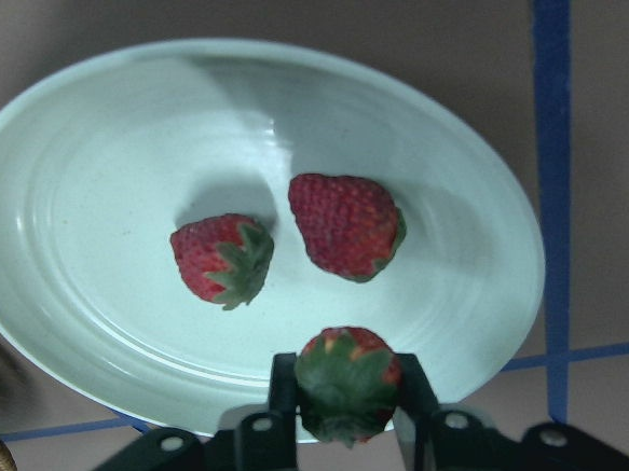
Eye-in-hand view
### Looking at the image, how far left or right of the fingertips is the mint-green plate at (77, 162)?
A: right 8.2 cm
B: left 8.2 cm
B

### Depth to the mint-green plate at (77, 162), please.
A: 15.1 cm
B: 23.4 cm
A

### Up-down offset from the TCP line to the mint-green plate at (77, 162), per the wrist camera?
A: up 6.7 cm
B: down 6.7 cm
A

